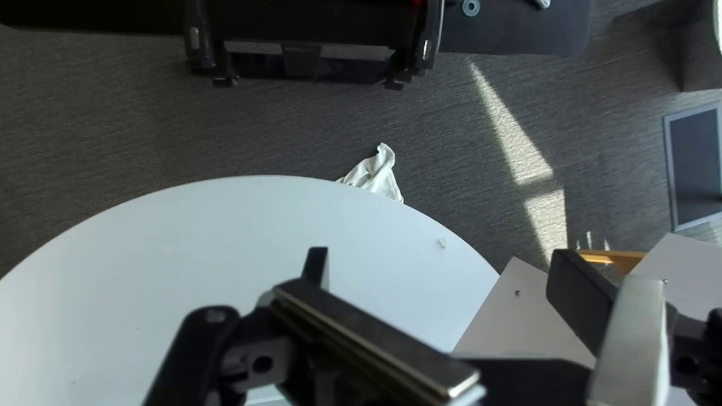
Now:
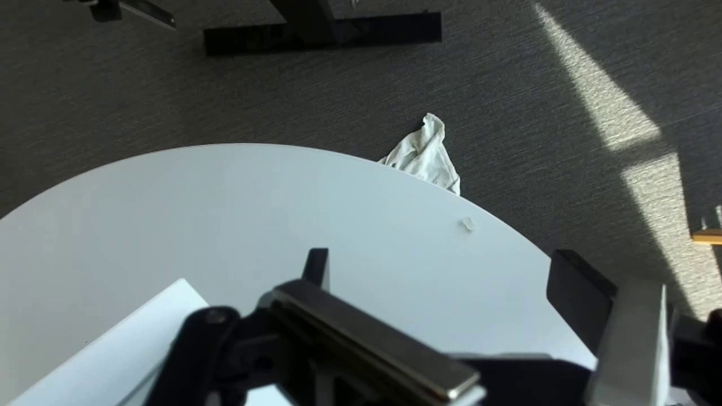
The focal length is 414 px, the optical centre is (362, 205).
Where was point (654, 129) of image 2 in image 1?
[549, 170]
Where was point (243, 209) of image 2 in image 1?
[285, 225]
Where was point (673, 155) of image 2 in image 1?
[561, 191]
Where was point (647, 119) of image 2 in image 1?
[545, 162]
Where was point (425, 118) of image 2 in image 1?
[379, 147]
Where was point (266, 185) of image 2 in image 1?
[305, 208]
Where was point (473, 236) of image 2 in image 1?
[445, 251]
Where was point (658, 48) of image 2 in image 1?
[555, 109]
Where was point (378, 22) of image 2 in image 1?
[347, 64]
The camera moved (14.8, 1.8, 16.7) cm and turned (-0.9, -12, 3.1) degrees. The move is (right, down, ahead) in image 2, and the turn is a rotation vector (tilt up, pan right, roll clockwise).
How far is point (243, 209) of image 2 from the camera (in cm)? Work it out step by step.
Match in image 1: (285, 225)
Lens distortion: small
With the camera's turn undone = (285, 225) rotated by (0.9, 12, -3.1) degrees = (374, 220)
Disparity in x = 374 - 243 = 131 px
Pixels from centre = 374 - 362 = 12 px
Depth = (focal length × move right - pixels from centre × move ahead) / disparity = (414 × 14.8 - 12 × 16.7) / 131 = (6127.2 - 200.4) / 131 = 5926.8 / 131 = 45.2 cm
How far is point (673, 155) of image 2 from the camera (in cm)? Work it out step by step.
Match in image 1: (561, 191)
Lens distortion: small
With the camera's turn undone = (561, 191) rotated by (0.9, 12, -3.1) degrees = (680, 167)
Disparity in y = 167 - 155 = 12 px
Pixels from centre = 167 - 205 = -38 px
Depth = (focal length × move down - pixels from centre × move ahead) / disparity = (414 × 1.8 - (-38) × 16.7) / 12 = (745.2 - (-634.6)) / 12 = 1379.8 / 12 = 115.0 cm
